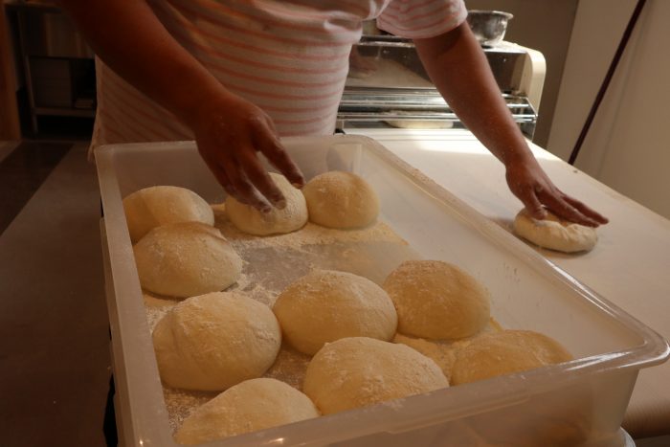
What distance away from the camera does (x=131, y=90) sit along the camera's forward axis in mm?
1139

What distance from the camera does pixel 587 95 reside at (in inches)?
119

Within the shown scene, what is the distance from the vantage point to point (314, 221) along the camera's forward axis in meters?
1.11

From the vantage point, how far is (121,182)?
108 centimetres

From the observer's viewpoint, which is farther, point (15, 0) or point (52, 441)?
point (15, 0)

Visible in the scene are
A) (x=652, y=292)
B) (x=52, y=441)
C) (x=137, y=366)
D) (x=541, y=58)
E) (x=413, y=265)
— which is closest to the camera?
(x=137, y=366)

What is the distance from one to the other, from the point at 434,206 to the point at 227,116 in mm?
443

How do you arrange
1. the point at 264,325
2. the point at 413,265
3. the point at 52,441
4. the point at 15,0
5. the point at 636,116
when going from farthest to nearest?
the point at 15,0 > the point at 636,116 > the point at 52,441 > the point at 413,265 > the point at 264,325

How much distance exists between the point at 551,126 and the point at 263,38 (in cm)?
265

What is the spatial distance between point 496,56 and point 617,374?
5.53 feet

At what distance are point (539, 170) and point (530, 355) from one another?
1.93ft

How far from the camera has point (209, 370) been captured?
26.3 inches

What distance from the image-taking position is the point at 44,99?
3645 mm

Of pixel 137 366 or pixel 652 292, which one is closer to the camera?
pixel 137 366

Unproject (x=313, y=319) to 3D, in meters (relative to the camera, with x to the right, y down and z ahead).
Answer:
(-0.03, 0.13, 0.75)

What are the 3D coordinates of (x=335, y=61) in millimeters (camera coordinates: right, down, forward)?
(1, -335, 1179)

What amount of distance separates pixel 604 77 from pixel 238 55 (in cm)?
245

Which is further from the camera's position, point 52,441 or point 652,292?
point 52,441

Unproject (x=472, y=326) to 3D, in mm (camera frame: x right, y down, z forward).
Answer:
(195, 147, 809)

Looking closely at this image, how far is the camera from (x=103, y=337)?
2.01m

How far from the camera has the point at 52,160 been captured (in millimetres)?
3439

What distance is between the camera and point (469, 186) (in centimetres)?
158

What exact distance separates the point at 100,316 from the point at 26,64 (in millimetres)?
2128
